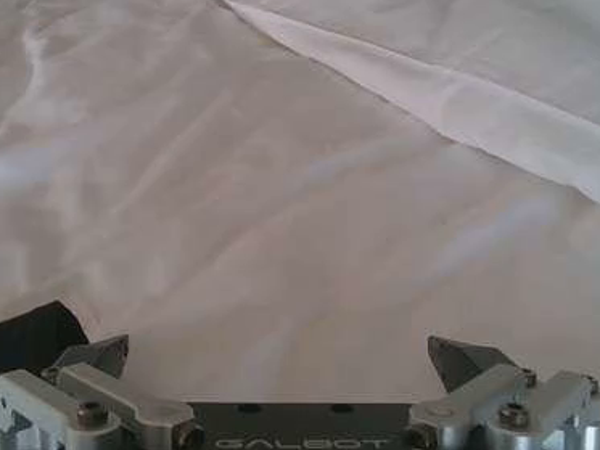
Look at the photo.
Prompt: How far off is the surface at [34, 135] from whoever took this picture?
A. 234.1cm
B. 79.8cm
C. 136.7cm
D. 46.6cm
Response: D. 46.6cm

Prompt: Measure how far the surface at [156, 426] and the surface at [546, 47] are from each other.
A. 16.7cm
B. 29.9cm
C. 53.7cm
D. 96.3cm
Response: B. 29.9cm

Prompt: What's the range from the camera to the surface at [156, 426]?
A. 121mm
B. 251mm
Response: A. 121mm

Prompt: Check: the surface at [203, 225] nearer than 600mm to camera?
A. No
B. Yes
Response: B. Yes

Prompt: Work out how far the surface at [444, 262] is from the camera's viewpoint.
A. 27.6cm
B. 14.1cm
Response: A. 27.6cm

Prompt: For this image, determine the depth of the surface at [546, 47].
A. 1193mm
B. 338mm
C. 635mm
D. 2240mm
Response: B. 338mm

